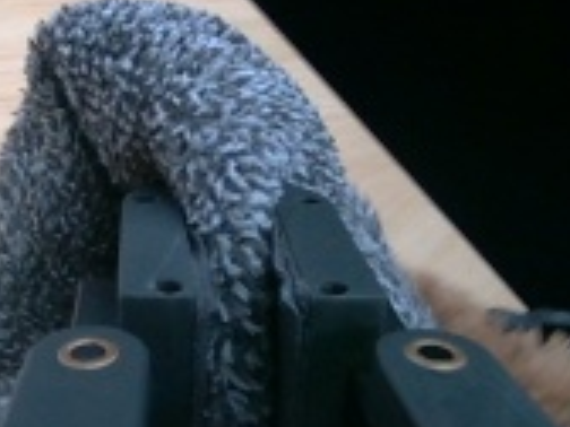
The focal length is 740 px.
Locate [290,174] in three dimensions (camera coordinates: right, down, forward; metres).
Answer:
(0.000, -0.006, 0.113)

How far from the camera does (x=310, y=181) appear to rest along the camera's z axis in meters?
0.116

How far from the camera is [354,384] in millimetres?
86

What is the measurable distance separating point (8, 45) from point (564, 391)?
302 millimetres

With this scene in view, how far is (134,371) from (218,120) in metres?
0.050

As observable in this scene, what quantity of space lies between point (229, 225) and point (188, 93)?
26 mm

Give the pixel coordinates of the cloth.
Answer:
(167, 86)

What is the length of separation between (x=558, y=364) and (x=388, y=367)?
0.781ft

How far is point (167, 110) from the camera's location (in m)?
0.113

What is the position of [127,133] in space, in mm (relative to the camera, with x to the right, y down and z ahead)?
(-26, -13, 117)

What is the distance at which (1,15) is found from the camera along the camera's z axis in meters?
0.384

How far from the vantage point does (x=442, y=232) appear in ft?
1.866

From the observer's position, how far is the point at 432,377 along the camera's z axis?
76 millimetres

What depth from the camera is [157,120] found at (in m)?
0.113

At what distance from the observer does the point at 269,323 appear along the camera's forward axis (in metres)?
0.096
